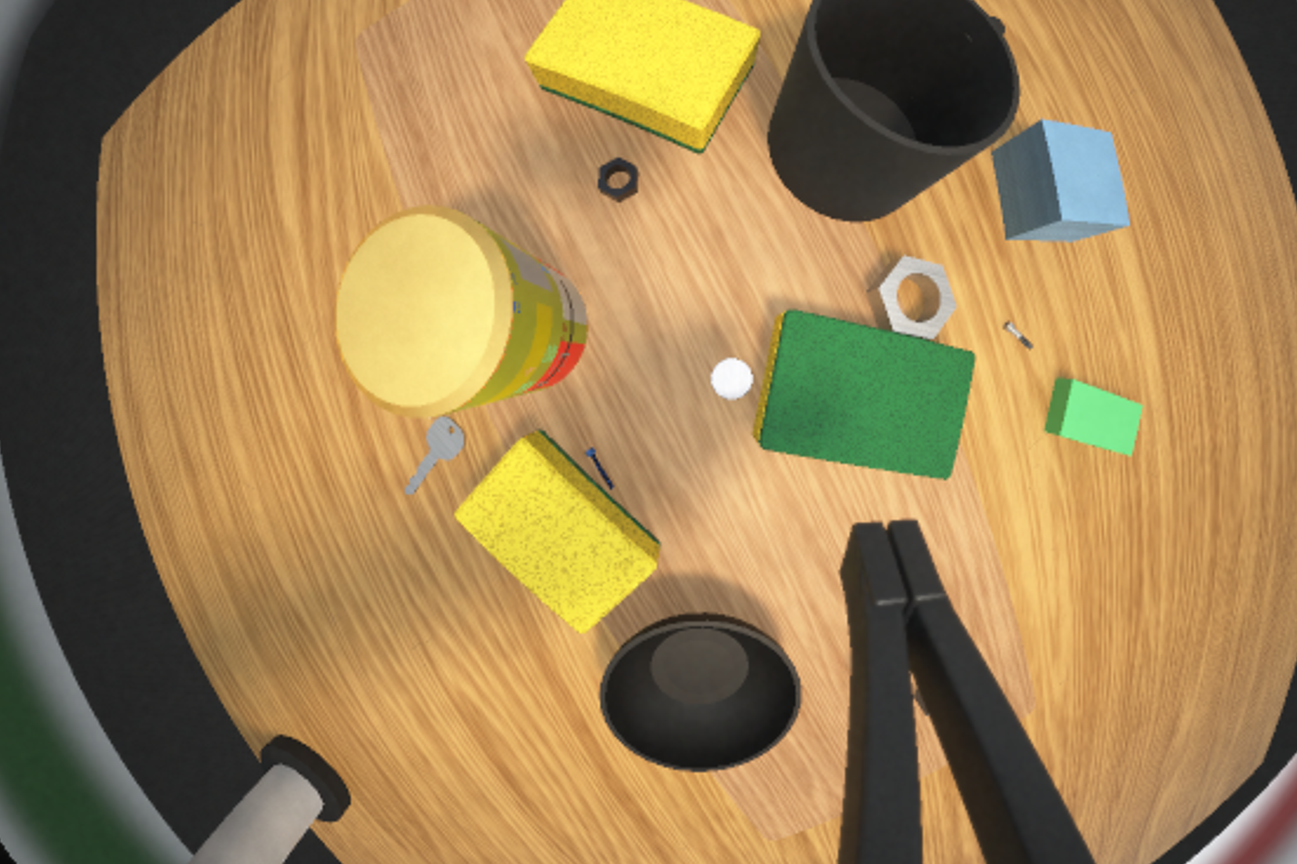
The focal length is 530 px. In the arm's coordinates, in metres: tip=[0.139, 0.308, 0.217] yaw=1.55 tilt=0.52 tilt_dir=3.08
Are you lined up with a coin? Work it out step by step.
Coin: pixel (730, 377)
Going straight down, the gripper lands at: (778, 444)
Offset right in the image ~ -0.020 m
Offset up in the image ~ 0.029 m
Image right, in the arm's axes = (cos(yaw), sin(yaw)) = (cos(1.55), sin(1.55)) = (0.021, 1.000)
Image up, in the arm's axes = (-sin(yaw), cos(yaw)) = (-1.000, 0.021)
Move = offset right * image right + offset up * image up = -0.020 * (0.021, 1.000) + 0.029 * (-1.000, 0.021) = (-0.029, -0.019) m
New position = tip + move = (0.139, 0.308) + (-0.029, -0.019) = (0.110, 0.289) m
Distance to move = sqrt((-0.029)**2 + (-0.019)**2) = 0.035 m
Lined up (within 0.02 m)? 0.035 >= 0.02, so no
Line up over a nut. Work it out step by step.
Nut: pixel (930, 295)
Going straight down, the gripper lands at: (778, 444)
Offset right in the image ~ 0.087 m
Offset up in the image ~ 0.071 m
Image right, in the arm's axes = (cos(yaw), sin(yaw)) = (cos(1.55), sin(1.55)) = (0.021, 1.000)
Image up, in the arm's axes = (-sin(yaw), cos(yaw)) = (-1.000, 0.021)
Move = offset right * image right + offset up * image up = 0.087 * (0.021, 1.000) + 0.071 * (-1.000, 0.021) = (-0.069, 0.088) m
New position = tip + move = (0.139, 0.308) + (-0.069, 0.088) = (0.070, 0.396) m
Distance to move = sqrt((-0.069)**2 + 0.088**2) = 0.112 m
Lined up before the move (within 0.02 m)? 0.112 >= 0.02, so no
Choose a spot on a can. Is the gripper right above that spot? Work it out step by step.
Can: pixel (453, 316)
Going straight down, the gripper lands at: (778, 444)
Offset right in the image ~ -0.108 m
Offset up in the image ~ 0.053 m
Image right, in the arm's axes = (cos(yaw), sin(yaw)) = (cos(1.55), sin(1.55)) = (0.021, 1.000)
Image up, in the arm's axes = (-sin(yaw), cos(yaw)) = (-1.000, 0.021)
Move = offset right * image right + offset up * image up = -0.108 * (0.021, 1.000) + 0.053 * (-1.000, 0.021) = (-0.055, -0.107) m
New position = tip + move = (0.139, 0.308) + (-0.055, -0.107) = (0.084, 0.201) m
Distance to move = sqrt((-0.055)**2 + (-0.107)**2) = 0.120 m
Lined up (within 0.02 m)? 0.120 >= 0.02, so no
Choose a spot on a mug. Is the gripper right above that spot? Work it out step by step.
Mug: pixel (900, 78)
Going straight down, the gripper lands at: (778, 444)
Offset right in the image ~ 0.071 m
Offset up in the image ~ 0.187 m
Image right, in the arm's axes = (cos(yaw), sin(yaw)) = (cos(1.55), sin(1.55)) = (0.021, 1.000)
Image up, in the arm's axes = (-sin(yaw), cos(yaw)) = (-1.000, 0.021)
Move = offset right * image right + offset up * image up = 0.071 * (0.021, 1.000) + 0.187 * (-1.000, 0.021) = (-0.186, 0.075) m
New position = tip + move = (0.139, 0.308) + (-0.186, 0.075) = (-0.047, 0.383) m
Distance to move = sqrt((-0.186)**2 + 0.075**2) = 0.201 m
Lined up (within 0.02 m)? 0.201 >= 0.02, so no
